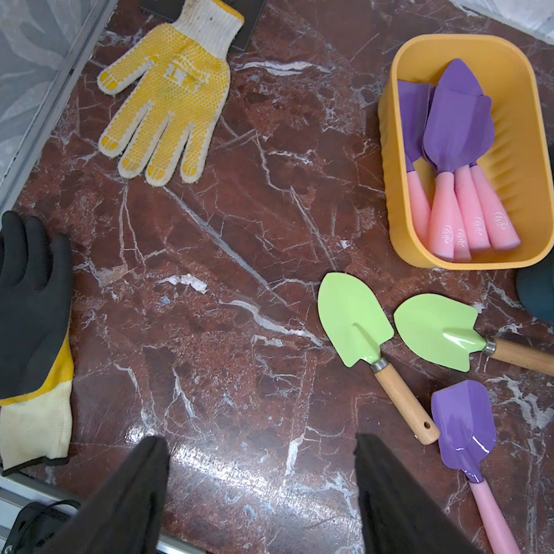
The matt plastic yellow tub seen at column 515, row 164: lateral and vertical shift needed to align the TCP in centimeters?
Answer: right by 29.8; up by 3.3
The yellow dotted glove seen at column 167, row 116: lateral and vertical shift needed to align the TCP in centimeters?
Answer: left by 11.0; up by 7.9
Horizontal alignment with the purple shovel seen at column 460, row 405 requires moving which way, left or right?
Answer: right
